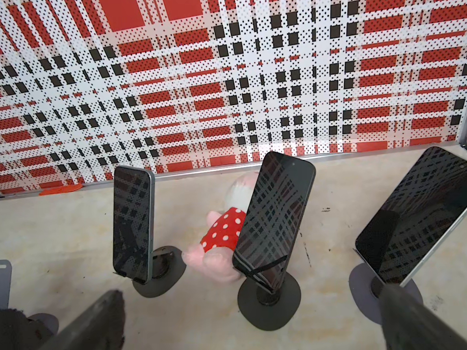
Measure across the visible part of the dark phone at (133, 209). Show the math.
Actual span ~ 14.7 cm
Endpoints: (132, 278), (134, 167)
Span in the image = sqrt((134 - 132)**2 + (278 - 167)**2) = 111 px
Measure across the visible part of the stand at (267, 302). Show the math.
Actual span ~ 8.5 cm
Endpoints: (238, 307), (300, 298)
Span in the image = sqrt((300 - 238)**2 + (307 - 298)**2) = 63 px
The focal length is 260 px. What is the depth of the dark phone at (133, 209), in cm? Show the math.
Depth = focal length * actual span / span in the image = 260 * 14.7 / 111 = 34.4 cm
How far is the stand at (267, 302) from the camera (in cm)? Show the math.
Depth = focal length * actual span / span in the image = 260 * 8.5 / 63 = 35.1 cm
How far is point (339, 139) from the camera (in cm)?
62.6
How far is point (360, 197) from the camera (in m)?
0.478
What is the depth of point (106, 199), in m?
0.602
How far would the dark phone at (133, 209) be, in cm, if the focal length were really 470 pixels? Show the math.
Depth = focal length * actual span / span in the image = 470 * 14.7 / 111 = 62.2 cm
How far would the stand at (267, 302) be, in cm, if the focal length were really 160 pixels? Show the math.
Depth = focal length * actual span / span in the image = 160 * 8.5 / 63 = 21.6 cm
